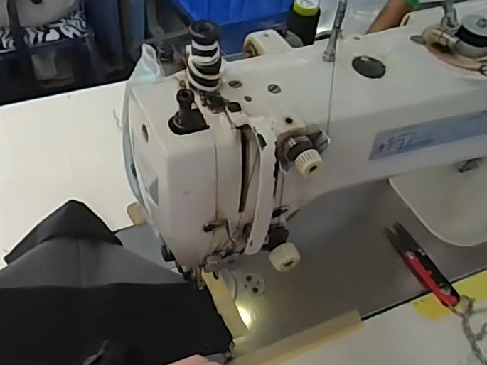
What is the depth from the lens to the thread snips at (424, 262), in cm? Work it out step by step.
Edges: (389, 226), (455, 307)
Actual size parallel to the image plane ≈ 10.5 cm
Apparent size = √((455 − 389)² + (307 − 226)²) = 104 px
Focal length ≈ 470 px
Depth = focal length × actual size / apparent size = 470 × 10.5 / 104 = 47.5 cm
